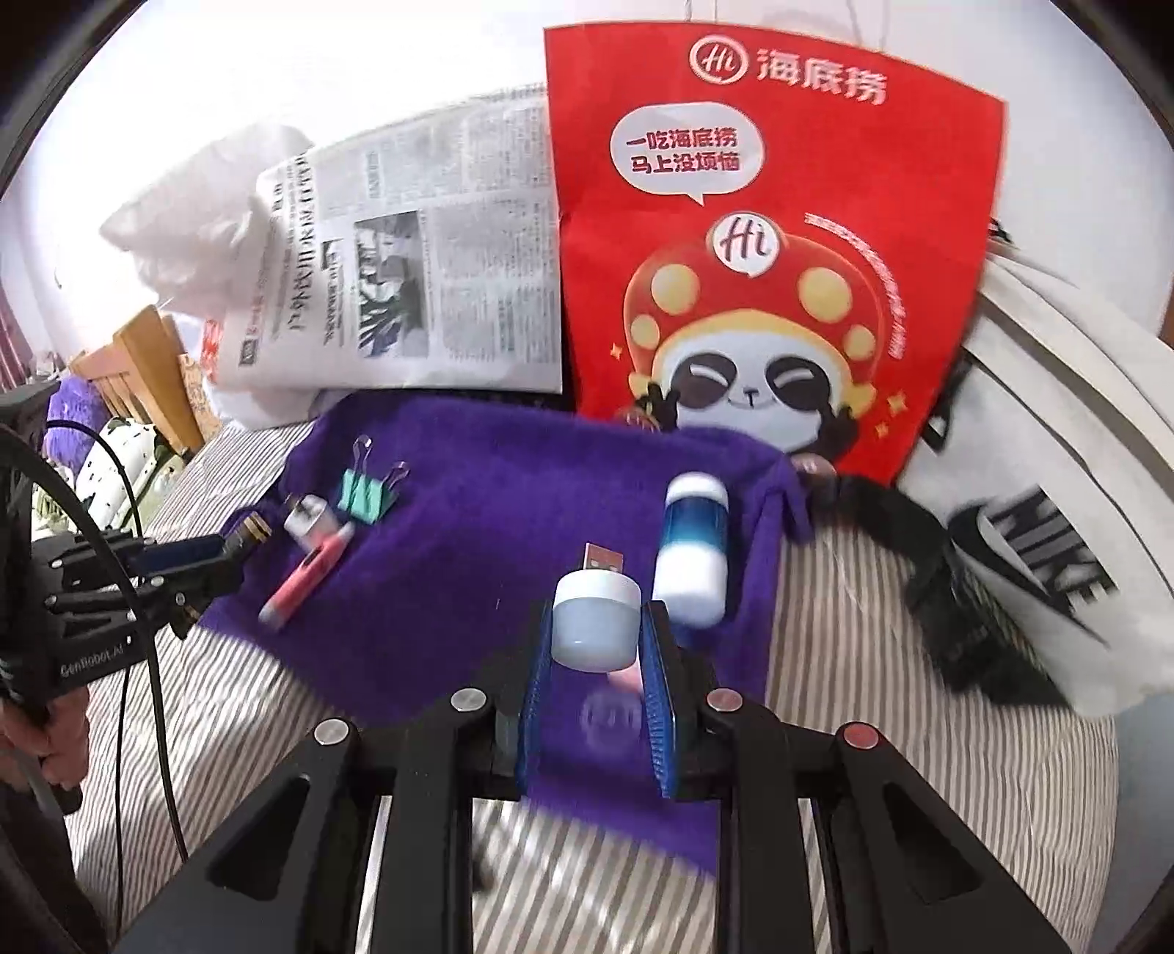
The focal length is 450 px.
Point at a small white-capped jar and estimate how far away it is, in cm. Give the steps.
Location: (594, 621)
Endpoints: (589, 673), (602, 568)
Apparent size = sqrt((602 - 589)^2 + (673 - 568)^2) = 106 px
True size ≈ 2.8 cm
Distance from the camera = focal length * true size / apparent size = 450 * 2.8 / 106 = 11.9 cm
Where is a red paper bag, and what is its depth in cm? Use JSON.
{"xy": [771, 243], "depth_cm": 18.5}
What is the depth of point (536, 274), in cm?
23.8
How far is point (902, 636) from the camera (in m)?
0.208
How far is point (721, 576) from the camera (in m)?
0.206
